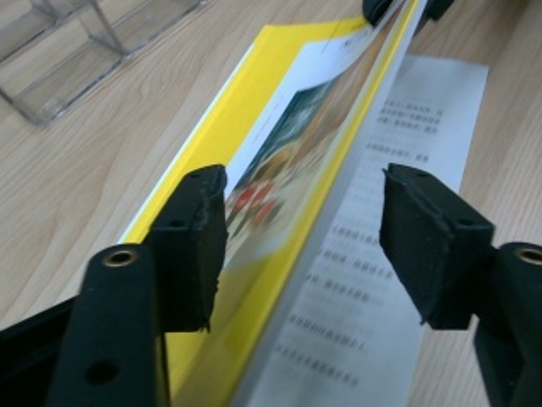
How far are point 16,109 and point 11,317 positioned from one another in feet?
0.52

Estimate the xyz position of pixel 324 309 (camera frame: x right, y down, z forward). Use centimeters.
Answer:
(2.4, 4.8, 16.6)

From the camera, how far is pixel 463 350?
14.8 cm

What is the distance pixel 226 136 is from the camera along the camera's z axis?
0.22m

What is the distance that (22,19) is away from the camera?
328mm

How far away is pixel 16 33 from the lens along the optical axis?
31.8cm

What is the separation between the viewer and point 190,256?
7.6 centimetres

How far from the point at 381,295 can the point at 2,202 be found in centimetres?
22.5

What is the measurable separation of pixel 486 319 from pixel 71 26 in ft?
1.19

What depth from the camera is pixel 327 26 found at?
0.26 metres

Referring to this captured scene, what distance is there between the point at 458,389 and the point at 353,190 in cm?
10.0

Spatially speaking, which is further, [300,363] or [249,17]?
[249,17]

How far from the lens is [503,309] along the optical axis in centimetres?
6.4

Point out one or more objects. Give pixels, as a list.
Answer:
- booklet [295, 178]

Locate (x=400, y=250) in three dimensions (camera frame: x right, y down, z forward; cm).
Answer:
(3.2, 1.1, 8.9)

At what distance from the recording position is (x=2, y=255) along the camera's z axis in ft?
0.68

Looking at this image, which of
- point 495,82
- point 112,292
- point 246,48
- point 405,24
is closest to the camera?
point 112,292
